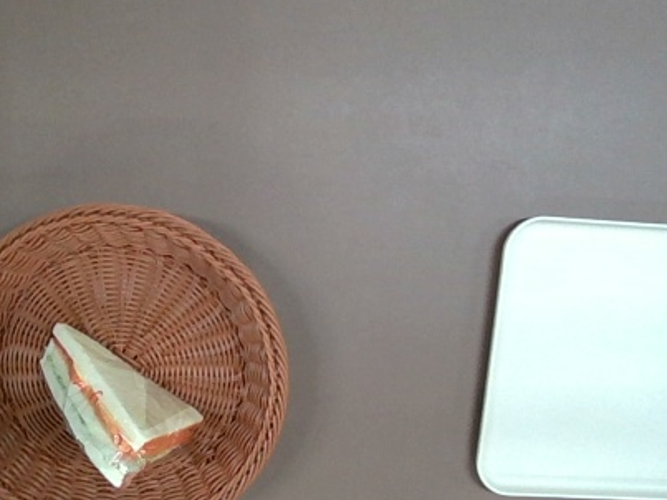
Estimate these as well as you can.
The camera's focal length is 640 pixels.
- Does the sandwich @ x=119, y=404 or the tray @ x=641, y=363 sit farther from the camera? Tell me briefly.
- The tray, by depth.
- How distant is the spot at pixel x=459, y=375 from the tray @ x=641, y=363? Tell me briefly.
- approx 17 centimeters
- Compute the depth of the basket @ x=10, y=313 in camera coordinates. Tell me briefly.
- It's about 53 centimeters away.
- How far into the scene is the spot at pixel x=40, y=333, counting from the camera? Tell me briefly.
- 54 centimeters, roughly.
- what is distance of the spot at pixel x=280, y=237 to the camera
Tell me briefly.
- 57 centimeters, roughly.
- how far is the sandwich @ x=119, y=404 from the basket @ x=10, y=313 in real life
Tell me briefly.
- Just about 15 centimeters.
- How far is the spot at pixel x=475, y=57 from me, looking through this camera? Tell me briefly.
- It's about 58 centimeters away.
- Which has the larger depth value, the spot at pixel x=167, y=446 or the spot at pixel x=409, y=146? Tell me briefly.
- The spot at pixel x=409, y=146 is the farther one.
